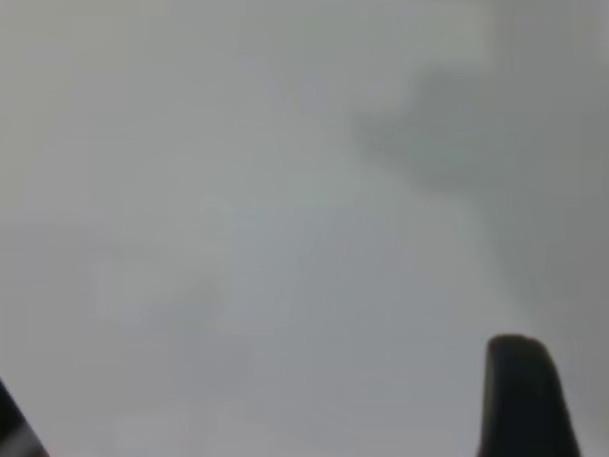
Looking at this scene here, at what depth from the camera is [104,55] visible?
44.0 centimetres

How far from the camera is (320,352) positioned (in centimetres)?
45.3

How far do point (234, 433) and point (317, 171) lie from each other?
149 millimetres

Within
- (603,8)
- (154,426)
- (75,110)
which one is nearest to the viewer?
(603,8)

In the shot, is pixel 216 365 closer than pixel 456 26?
No

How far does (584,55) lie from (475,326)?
0.441ft

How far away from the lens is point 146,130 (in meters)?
0.445

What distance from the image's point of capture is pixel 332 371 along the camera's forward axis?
0.454 meters

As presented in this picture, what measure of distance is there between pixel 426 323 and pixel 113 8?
0.686 ft

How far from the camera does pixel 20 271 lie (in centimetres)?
48.8

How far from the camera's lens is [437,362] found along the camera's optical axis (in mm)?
437

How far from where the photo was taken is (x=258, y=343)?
18.15 inches

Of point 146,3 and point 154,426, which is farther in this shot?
point 154,426

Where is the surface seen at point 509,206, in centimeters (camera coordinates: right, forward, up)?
(9.2, 40.5, 1.0)

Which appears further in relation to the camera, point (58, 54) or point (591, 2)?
point (58, 54)

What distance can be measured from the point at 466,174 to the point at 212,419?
18.7 centimetres

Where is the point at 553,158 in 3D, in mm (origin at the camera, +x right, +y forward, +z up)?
(109, 394, 31)

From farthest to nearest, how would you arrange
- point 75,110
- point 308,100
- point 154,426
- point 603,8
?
point 154,426 > point 75,110 > point 308,100 > point 603,8

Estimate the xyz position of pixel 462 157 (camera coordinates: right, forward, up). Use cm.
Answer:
(7.1, 40.5, 3.2)

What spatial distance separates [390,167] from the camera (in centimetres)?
41.6

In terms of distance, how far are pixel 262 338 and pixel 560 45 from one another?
0.202 m

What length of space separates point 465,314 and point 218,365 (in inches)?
5.13

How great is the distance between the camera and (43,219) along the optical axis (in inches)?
18.70
